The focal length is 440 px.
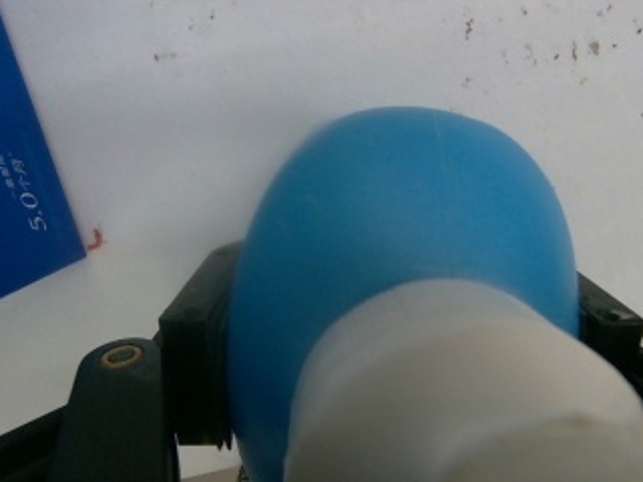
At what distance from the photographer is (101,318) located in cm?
22.8

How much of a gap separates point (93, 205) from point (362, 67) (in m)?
0.146

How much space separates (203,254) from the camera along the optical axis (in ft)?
0.729

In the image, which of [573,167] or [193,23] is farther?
[573,167]

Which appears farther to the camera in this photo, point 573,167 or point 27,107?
point 573,167

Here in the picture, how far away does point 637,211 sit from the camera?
22.5 centimetres

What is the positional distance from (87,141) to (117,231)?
4.5 centimetres

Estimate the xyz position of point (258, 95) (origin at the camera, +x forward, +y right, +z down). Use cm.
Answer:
(20.6, -3.0, -6.9)

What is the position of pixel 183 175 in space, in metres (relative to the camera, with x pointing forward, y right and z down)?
(0.213, -0.067, -0.032)

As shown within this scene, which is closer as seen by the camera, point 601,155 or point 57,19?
point 57,19

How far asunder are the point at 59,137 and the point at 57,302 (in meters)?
0.083

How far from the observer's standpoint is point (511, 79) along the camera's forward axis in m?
0.208

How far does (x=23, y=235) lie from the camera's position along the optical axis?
0.582 ft

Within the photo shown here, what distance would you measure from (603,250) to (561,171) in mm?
51

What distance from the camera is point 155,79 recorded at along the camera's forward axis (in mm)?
203

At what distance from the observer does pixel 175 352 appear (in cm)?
8.3

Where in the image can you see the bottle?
[404, 262]

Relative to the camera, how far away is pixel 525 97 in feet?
0.689
